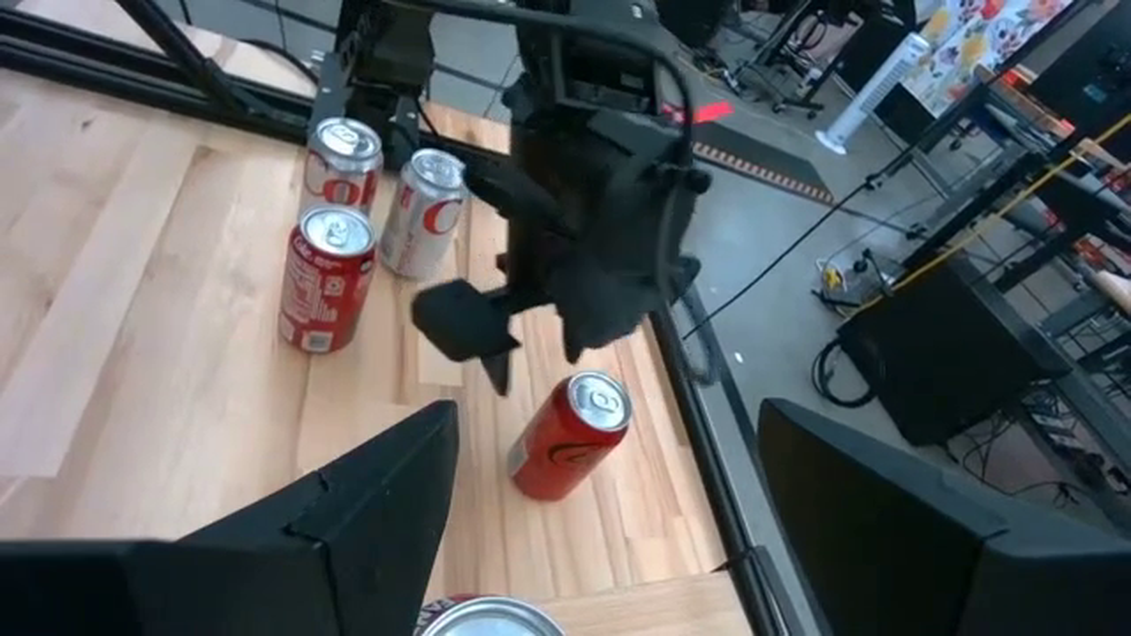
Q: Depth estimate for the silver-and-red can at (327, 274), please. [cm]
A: 42.2cm.
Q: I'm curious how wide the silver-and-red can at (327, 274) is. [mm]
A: 60mm.
